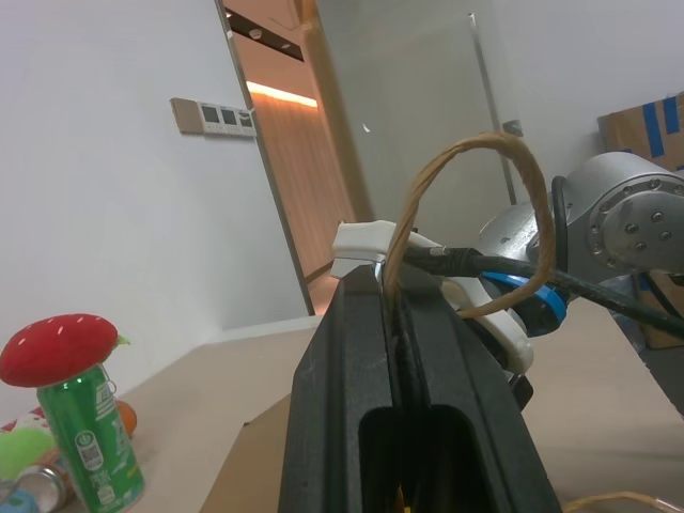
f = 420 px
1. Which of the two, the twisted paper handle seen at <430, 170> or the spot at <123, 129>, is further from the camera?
the spot at <123, 129>
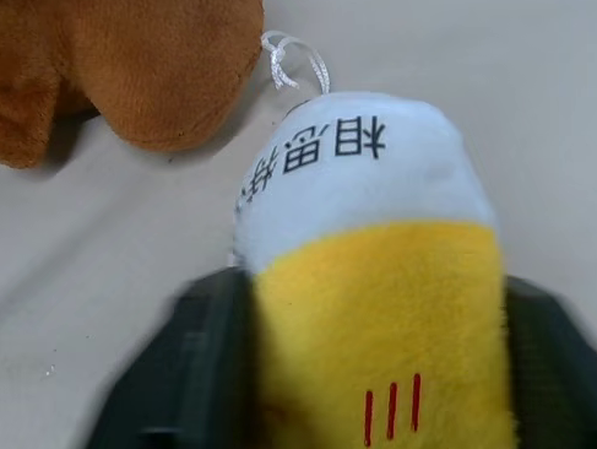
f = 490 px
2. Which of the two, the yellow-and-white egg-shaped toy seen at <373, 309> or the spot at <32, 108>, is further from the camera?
the spot at <32, 108>
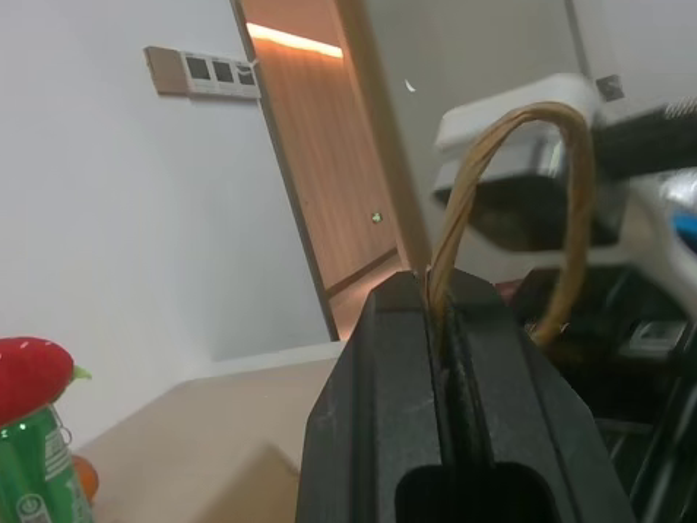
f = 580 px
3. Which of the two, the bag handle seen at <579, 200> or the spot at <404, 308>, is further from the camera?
the bag handle seen at <579, 200>
